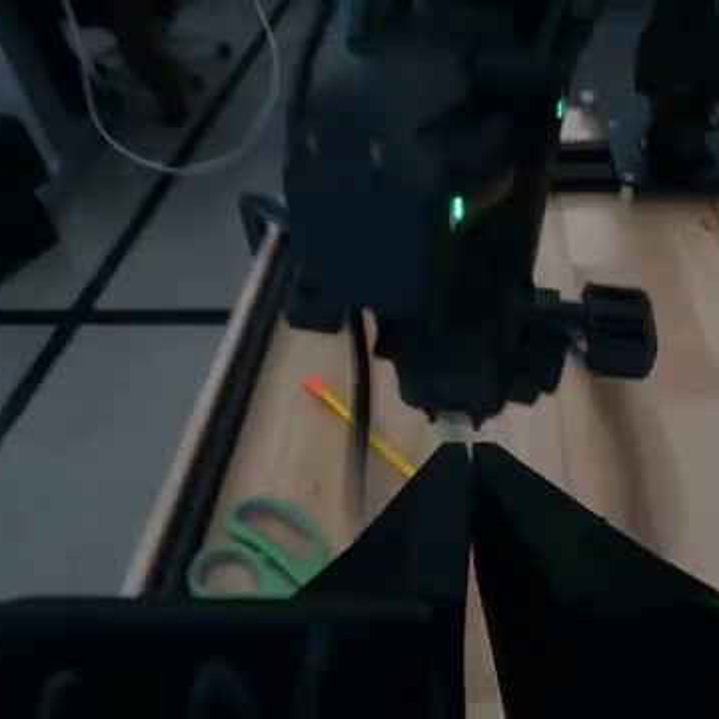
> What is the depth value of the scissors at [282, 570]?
Approx. 374 mm
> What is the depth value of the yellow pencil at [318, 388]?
Approx. 478 mm
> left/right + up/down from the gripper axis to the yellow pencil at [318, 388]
Left: 88 mm, then down: 123 mm
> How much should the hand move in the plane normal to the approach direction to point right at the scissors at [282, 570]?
Left: 92 mm, then down: 184 mm
